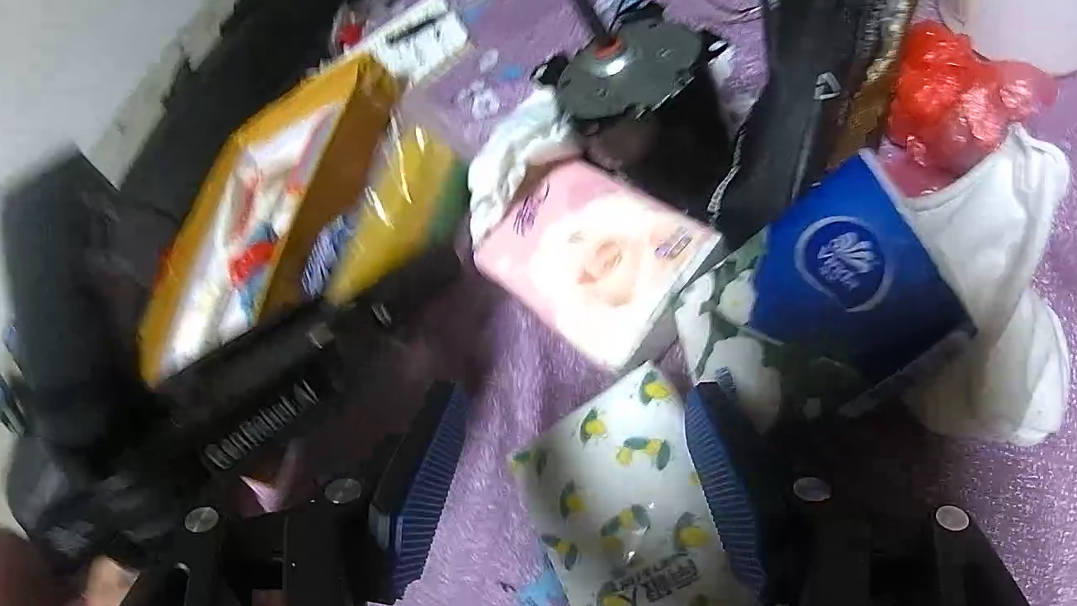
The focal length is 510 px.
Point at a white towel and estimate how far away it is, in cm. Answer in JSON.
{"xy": [984, 227], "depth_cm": 9.2}
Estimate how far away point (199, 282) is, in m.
0.388
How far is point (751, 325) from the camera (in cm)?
12.2
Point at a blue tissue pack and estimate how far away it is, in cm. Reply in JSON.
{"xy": [852, 294], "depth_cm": 10.2}
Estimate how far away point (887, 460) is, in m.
0.114
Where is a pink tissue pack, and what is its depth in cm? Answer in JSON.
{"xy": [599, 257], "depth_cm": 16.5}
